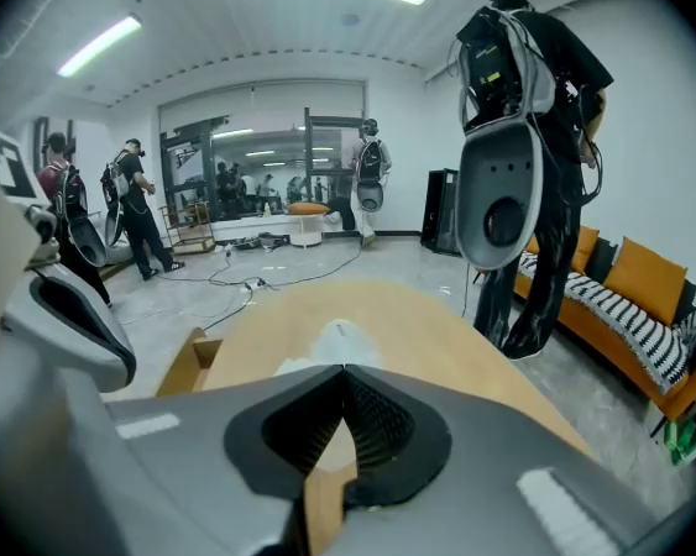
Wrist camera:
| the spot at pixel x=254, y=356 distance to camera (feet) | 1 |
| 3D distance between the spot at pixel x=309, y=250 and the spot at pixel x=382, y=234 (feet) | 4 |
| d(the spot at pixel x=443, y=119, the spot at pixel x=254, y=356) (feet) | 11 |
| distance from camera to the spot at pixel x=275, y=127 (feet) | 8 |
